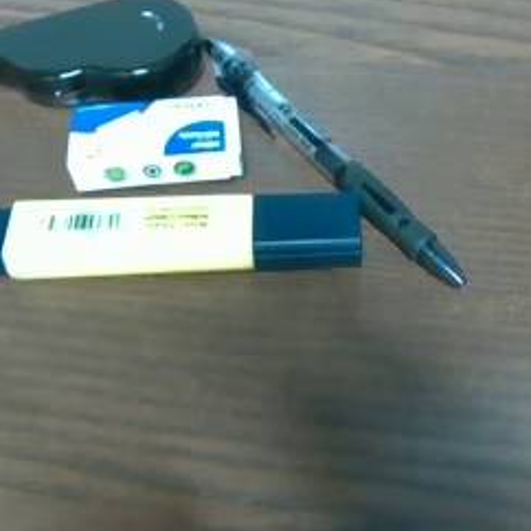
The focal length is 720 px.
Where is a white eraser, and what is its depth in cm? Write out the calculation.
Pixel: (150, 148)
Edge pixels: (67, 150), (240, 136)
Size in the image = √((240 − 67)² + (150 − 136)²) = 174 px
True size ≈ 5.6 cm
Depth = focal length × true size ÷ size in the image = 720 × 5.6 ÷ 174 = 23.2 cm
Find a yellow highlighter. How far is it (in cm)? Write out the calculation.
Pixel: (170, 240)
Edge pixels: (171, 195), (173, 272)
Size in the image = √((173 − 171)² + (272 − 195)²) = 77 px
True size ≈ 2.5 cm
Depth = focal length × true size ÷ size in the image = 720 × 2.5 ÷ 77 = 23.4 cm
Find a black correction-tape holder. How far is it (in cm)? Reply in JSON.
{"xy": [97, 49], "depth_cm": 25.4}
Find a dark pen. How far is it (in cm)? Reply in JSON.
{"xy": [332, 161], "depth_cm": 24.2}
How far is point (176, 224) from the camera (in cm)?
21.7
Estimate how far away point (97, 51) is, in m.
0.253
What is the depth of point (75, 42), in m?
0.255
